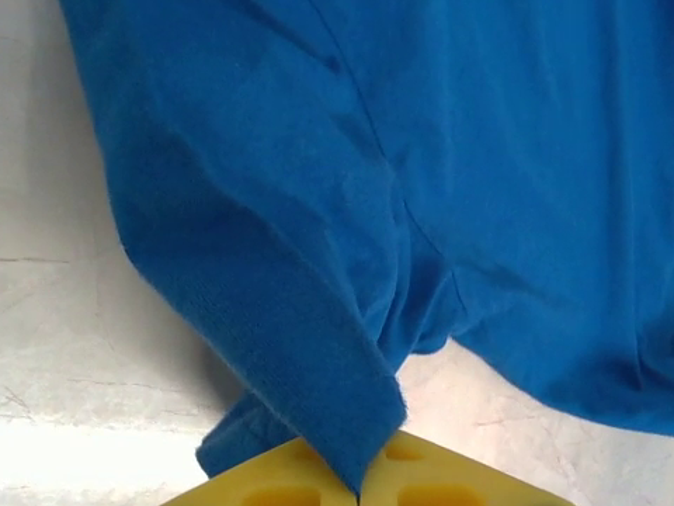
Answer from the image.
How much distance lies between the spot at x=603, y=200 and the spot at x=30, y=21, point to point? In cm, please. Return JSON.
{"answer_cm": 25.7}
What distance is there between the spot at x=360, y=423 and the spot at x=176, y=3? In cm, please. Return JSON.
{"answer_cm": 12.6}
the depth at the spot at x=603, y=200? In cm, please. Return JSON.
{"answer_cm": 27.7}
How far is the spot at x=132, y=94 from where the picture was taken? In cm, please. Return JSON.
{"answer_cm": 13.9}
How far does the spot at x=360, y=423 lie from the point of view of this shot? In cm, please. Return JSON.
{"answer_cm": 8.0}
